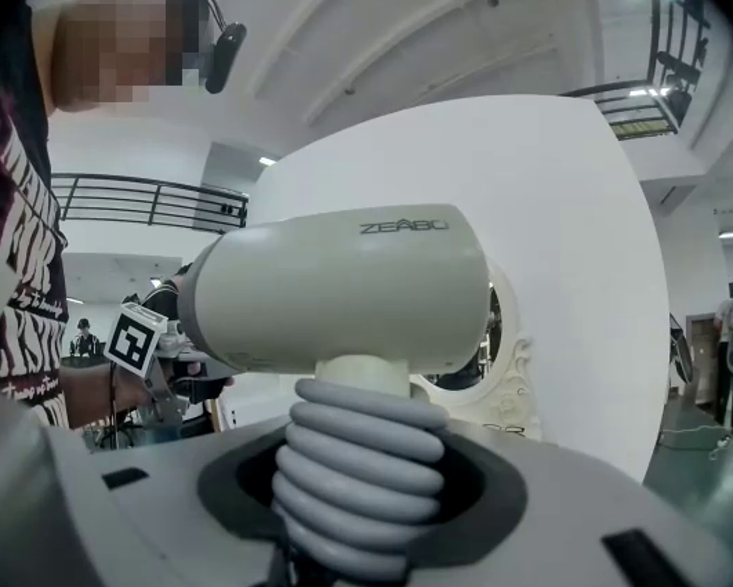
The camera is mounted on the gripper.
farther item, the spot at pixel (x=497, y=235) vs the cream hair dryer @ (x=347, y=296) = The spot at pixel (x=497, y=235)
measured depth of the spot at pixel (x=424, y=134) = 91.9 centimeters
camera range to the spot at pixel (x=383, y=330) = 8.2 centimeters
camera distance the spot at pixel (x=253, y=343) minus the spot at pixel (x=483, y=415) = -53.1 centimeters
